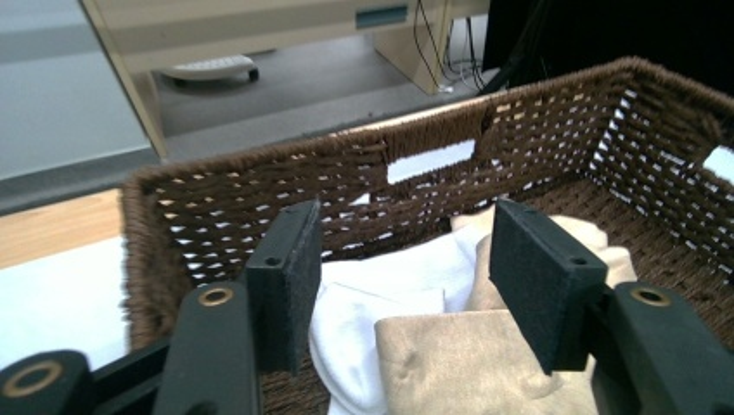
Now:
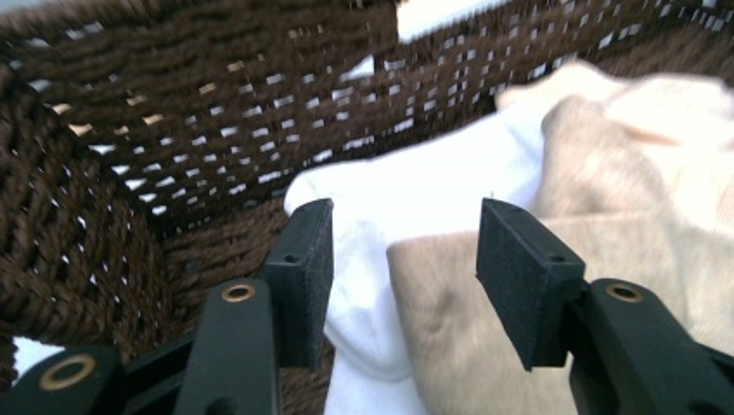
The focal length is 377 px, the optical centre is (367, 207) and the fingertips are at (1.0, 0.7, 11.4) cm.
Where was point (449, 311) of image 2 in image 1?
[412, 366]
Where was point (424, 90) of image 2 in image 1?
[402, 214]
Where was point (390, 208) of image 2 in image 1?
[375, 296]
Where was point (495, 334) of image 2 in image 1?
[442, 383]
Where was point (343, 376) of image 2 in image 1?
out of view
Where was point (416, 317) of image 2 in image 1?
[391, 367]
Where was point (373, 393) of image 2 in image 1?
out of view
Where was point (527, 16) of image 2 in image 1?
[471, 173]
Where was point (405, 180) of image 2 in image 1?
[385, 276]
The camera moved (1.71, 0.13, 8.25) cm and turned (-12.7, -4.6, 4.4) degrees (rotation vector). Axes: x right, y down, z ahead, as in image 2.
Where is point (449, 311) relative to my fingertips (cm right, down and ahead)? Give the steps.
Same point in image 1: (412, 366)
Lens distortion: small
With the camera's turn undone = (412, 366) rotated by (12.7, 4.6, -4.4) degrees = (448, 271)
Parallax in y = 271 - 311 = -40 px
Pixels from centre = 271 - 207 = 64 px
Depth = (focal length × move down - pixels from centre × move ahead) / parallax = (377 × 0.13 - 64 × 8.25) / (-40) = (49.01 - 528) / (-40) = -478.99 / (-40) = 12.0 cm
Right of the camera = (x - centre x) × depth / focal length = (449 - 367) × 12.0 / 377 = 2.6 cm
Down from the camera = (y - centre y) × depth / focal length = (311 - 207) × 12.0 / 377 = 3.3 cm
From the fingertips = (right, down, depth) - fingertips = (2.6, 3.3, 12.0) - (1.0, 0.7, 11.4) = (1.6, 2.6, 0.6) cm
Is that point where the fingertips would close? no
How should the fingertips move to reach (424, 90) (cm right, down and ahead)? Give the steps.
Same point in image 1: (402, 214)
Lens distortion: small
With the camera's turn undone = (402, 214) rotated by (12.7, 4.6, -4.4) degrees = (431, 125)
Parallax in y = 125 - 90 = 35 px
Pixels from centre = 125 - 207 = -82 px
Depth = (focal length × move down - pixels from centre × move ahead) / parallax = (377 × 0.13 - (-82) × 8.25) / 35 = (49.01 - (-676.5)) / 35 = 725.51 / 35 = 20.7 cm
Right of the camera = (x - centre x) × depth / focal length = (424 - 367) × 20.7 / 377 = 3.1 cm
Down from the camera = (y - centre y) × depth / focal length = (90 - 207) × 20.7 / 377 = -6.4 cm
From the fingertips = (right, down, depth) - fingertips = (3.1, -6.4, 20.7) - (1.0, 0.7, 11.4) = (2.1, -7.1, 9.3) cm
Is that point where the fingertips would close? no
